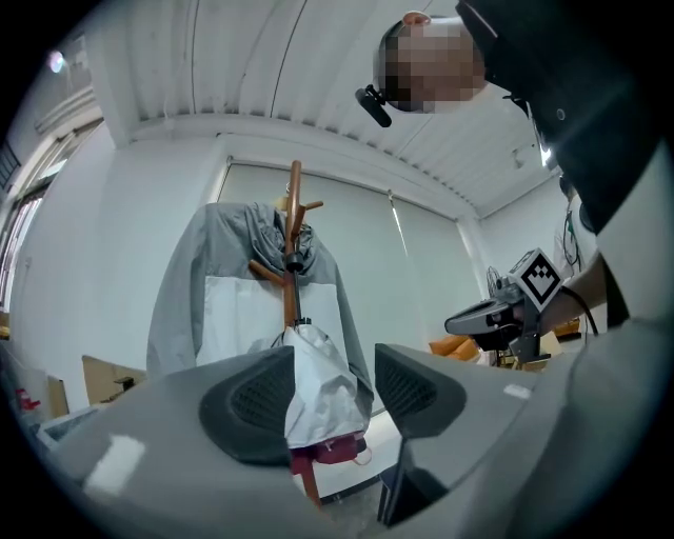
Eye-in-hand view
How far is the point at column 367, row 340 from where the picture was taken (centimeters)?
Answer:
109.3 centimeters
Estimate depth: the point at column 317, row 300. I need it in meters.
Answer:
0.444 meters
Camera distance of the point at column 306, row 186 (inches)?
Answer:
54.3 inches
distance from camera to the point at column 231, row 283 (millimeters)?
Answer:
264 millimeters
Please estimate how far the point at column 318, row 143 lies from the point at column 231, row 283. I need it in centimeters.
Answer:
161.5 centimeters
